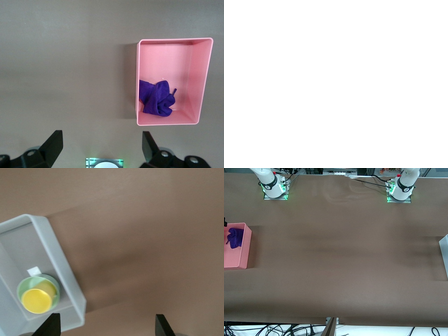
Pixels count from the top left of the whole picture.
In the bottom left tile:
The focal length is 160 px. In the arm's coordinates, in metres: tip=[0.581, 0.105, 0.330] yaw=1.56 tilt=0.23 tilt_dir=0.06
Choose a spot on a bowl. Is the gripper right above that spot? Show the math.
Bowl: at (26, 286)
Where the gripper would land: (113, 241)
Error right in the picture ≈ -0.246 m
Error up in the picture ≈ -0.107 m
Picture right, in the arm's axes = (cos(yaw), sin(yaw)) = (cos(1.56), sin(1.56)) = (0.011, 1.000)
Picture up, in the arm's axes = (-sin(yaw), cos(yaw)) = (-1.000, 0.011)
Move = error right × picture right + error up × picture up = -0.246 × (0.011, 1.000) + (-0.107) × (-1.000, 0.011) = (0.104, -0.247) m
New position = tip + move = (0.581, 0.105) + (0.104, -0.247) = (0.685, -0.142) m
Distance to move = √(0.104² + (-0.247)²) = 0.268 m
Lined up (within 0.02 m)? 0.268 ≥ 0.02, so no
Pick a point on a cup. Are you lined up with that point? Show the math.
Cup: at (37, 300)
Where the gripper would land: (113, 241)
Error right in the picture ≈ -0.202 m
Error up in the picture ≈ -0.127 m
Picture right, in the arm's axes = (cos(yaw), sin(yaw)) = (cos(1.56), sin(1.56)) = (0.011, 1.000)
Picture up, in the arm's axes = (-sin(yaw), cos(yaw)) = (-1.000, 0.011)
Move = error right × picture right + error up × picture up = -0.202 × (0.011, 1.000) + (-0.127) × (-1.000, 0.011) = (0.125, -0.203) m
New position = tip + move = (0.581, 0.105) + (0.125, -0.203) = (0.706, -0.098) m
Distance to move = √(0.125² + (-0.203)²) = 0.238 m
Lined up (within 0.02 m)? 0.238 ≥ 0.02, so no
